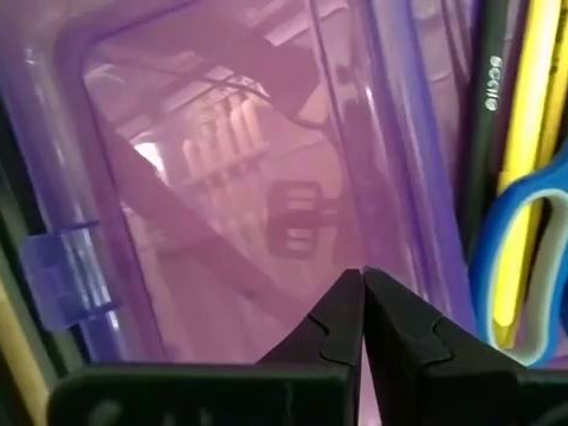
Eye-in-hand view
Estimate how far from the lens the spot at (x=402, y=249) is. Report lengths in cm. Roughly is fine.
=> 15 cm.
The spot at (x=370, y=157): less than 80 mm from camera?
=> No.
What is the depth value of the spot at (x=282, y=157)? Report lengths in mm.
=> 152 mm.
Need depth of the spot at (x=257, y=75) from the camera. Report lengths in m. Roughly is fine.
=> 0.15 m.
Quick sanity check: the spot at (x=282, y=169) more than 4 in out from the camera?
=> Yes.
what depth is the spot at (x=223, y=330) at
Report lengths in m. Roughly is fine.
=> 0.17 m.
